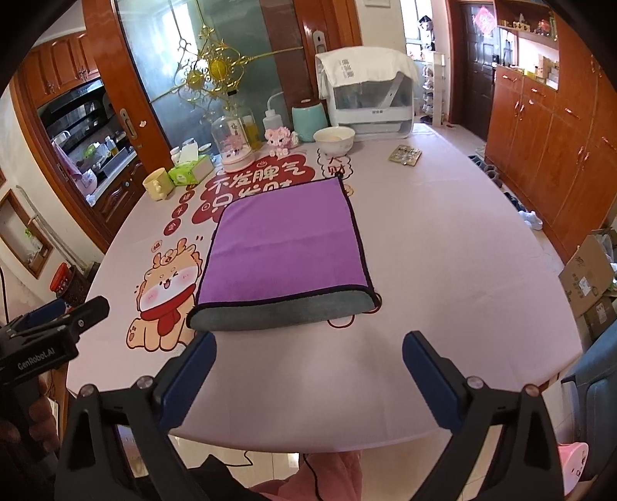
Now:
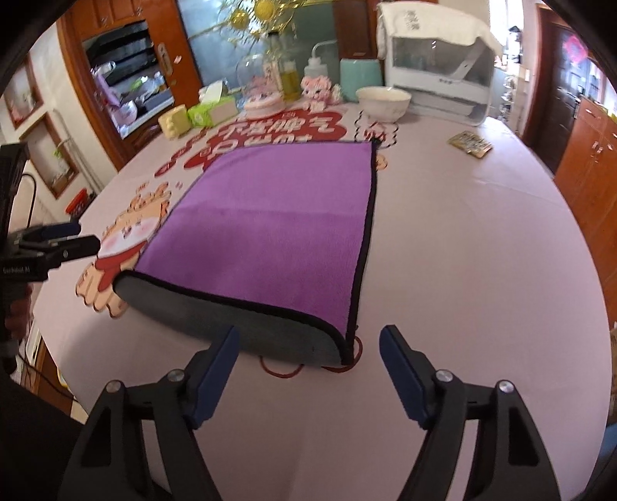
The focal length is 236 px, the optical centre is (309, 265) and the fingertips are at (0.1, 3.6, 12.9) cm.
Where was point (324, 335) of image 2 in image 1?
[361, 292]
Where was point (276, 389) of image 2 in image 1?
[345, 334]
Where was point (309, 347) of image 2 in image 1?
[356, 302]
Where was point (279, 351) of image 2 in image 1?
[340, 312]
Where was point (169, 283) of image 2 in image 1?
[244, 301]
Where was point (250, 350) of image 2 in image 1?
[321, 319]
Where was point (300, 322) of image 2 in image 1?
[347, 290]
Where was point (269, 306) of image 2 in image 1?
[325, 289]
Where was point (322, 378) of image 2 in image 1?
[368, 318]
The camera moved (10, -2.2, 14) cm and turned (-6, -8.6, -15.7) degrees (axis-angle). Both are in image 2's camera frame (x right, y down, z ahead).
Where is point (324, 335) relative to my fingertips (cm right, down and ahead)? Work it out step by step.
Match in image 1: (361, 292)
Lens distortion: small
Corrected for the turn = (361, 292) rotated by (6, 8.6, 15.7) degrees = (392, 286)
Parallax in x = 392 - 324 = 68 px
Pixels from centre = 392 - 309 = 83 px
Depth = (focal length · move right - pixels from centre · move ahead) / parallax = (236 · 10 - 83 · 14) / 68 = (2360 - 1162) / 68 = 1198 / 68 = 17.6 cm
Right of the camera ≈ 1.1 cm
Down from the camera ≈ 5.4 cm
Offset = (right, down, depth) - fingertips = (1.1, 5.4, 17.6) - (0.1, 3.6, 12.9) = (1.0, 1.8, 4.7) cm
Between the fingers? no
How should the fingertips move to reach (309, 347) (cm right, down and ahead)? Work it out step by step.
Match in image 1: (356, 302)
Lens distortion: small
Corrected for the turn = (356, 302) rotated by (6, 8.6, 15.7) degrees = (384, 295)
Parallax in x = 384 - 309 = 75 px
Pixels from centre = 384 - 309 = 75 px
Depth = (focal length · move right - pixels from centre · move ahead) / parallax = (236 · 10 - 75 · 14) / 75 = (2360 - 1050) / 75 = 1310 / 75 = 17.5 cm
Right of the camera ≈ 0.0 cm
Down from the camera ≈ 6.4 cm
Offset = (right, down, depth) - fingertips = (0.0, 6.4, 17.5) - (0.1, 3.6, 12.9) = (-0.1, 2.8, 4.6) cm
Between the fingers? no
